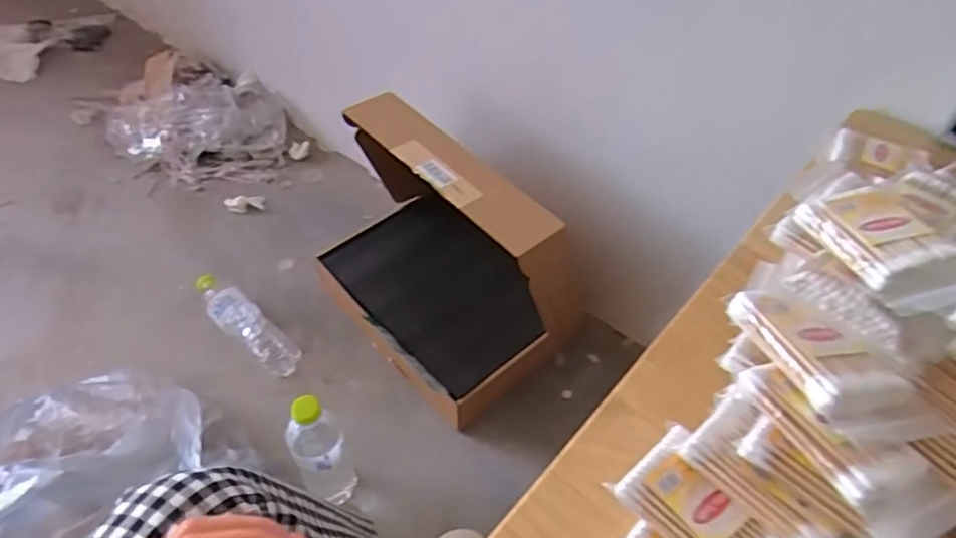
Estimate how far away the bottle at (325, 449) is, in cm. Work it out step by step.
Endpoints: (297, 397), (344, 504)
Real size ≈ 14.4 cm
Size in pixels = √((344 − 297)² + (504 − 397)²) = 117 px
Focal length ≈ 650 px
Distance from the camera = focal length × real size ÷ size in pixels = 650 × 14.4 ÷ 117 = 80.0 cm
